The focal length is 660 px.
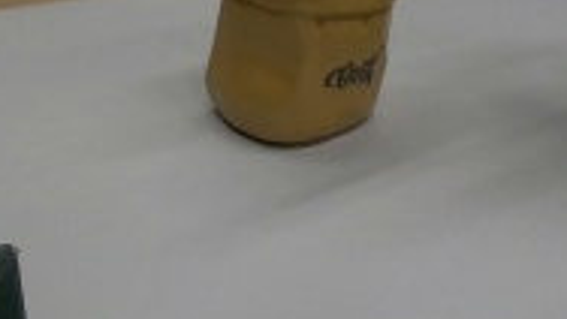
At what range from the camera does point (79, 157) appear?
27.7 centimetres

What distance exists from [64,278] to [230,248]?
0.189 ft

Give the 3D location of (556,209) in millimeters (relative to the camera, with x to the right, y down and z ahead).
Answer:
(115, 21, 275)

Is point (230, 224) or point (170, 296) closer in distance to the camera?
point (170, 296)

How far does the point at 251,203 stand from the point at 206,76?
79 mm

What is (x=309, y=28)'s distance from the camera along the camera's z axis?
27.1 cm

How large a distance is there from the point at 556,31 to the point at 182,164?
31.9 cm

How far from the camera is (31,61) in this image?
35.5cm

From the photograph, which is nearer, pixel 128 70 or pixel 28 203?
pixel 28 203

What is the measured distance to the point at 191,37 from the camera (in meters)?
0.407

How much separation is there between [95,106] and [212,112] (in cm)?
5.6

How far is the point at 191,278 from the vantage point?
21.7 centimetres

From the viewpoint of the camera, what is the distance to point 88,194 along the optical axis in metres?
0.254

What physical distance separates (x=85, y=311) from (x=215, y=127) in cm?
13.0

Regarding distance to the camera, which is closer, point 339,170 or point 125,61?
point 339,170

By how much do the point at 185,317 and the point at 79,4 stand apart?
29.7 centimetres

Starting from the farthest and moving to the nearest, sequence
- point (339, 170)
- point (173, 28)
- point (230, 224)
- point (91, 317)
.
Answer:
point (173, 28), point (339, 170), point (230, 224), point (91, 317)

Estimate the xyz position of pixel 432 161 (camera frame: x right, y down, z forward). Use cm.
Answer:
(6.8, 0.1, 30.1)

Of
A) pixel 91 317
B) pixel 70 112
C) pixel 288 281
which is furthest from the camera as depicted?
pixel 70 112

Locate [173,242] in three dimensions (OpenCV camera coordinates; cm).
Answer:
(-3.9, 3.0, 23.3)

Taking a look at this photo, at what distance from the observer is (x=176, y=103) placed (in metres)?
0.329

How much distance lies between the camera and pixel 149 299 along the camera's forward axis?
206 mm

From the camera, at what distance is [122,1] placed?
0.453 metres
